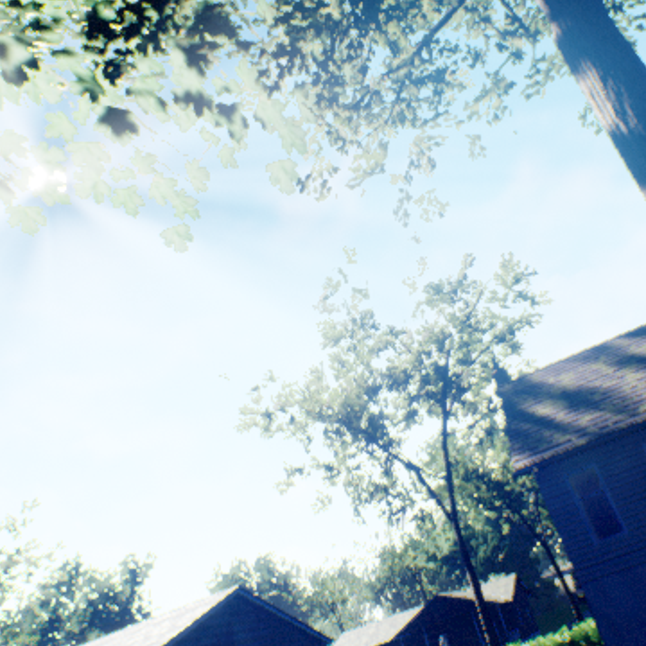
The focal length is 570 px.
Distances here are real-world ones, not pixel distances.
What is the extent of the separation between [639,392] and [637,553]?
498 centimetres

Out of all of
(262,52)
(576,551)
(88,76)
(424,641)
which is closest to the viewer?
(262,52)

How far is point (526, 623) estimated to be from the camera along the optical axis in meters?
61.2

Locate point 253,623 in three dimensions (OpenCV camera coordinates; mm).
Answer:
(-2388, 10917, 22774)

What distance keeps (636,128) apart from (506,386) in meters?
21.8

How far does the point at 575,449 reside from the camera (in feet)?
57.2

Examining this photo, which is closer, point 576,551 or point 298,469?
point 576,551

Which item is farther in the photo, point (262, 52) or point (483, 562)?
point (483, 562)

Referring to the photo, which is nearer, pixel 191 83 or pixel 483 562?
pixel 191 83

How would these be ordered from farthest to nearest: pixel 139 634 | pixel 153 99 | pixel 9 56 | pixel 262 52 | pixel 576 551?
1. pixel 139 634
2. pixel 576 551
3. pixel 153 99
4. pixel 9 56
5. pixel 262 52

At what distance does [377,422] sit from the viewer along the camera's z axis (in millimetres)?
30849

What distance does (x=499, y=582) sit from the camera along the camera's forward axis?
62843 mm

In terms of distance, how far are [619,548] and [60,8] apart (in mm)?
18395

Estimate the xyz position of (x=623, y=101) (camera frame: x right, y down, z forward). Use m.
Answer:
(2.10, -1.55, 3.70)

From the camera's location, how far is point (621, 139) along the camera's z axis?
12.2ft

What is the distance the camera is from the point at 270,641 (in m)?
23.2

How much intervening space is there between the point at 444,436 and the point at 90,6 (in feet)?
101

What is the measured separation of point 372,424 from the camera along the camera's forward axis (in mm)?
31186

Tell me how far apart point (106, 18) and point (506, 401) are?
64.9ft

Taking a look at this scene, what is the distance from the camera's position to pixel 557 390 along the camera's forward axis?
21.5 meters

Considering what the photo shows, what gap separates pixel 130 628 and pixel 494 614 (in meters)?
46.5

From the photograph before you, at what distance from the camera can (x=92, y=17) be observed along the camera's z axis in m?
7.81

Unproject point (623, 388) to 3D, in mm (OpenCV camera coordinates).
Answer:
(10334, 2162, 19127)
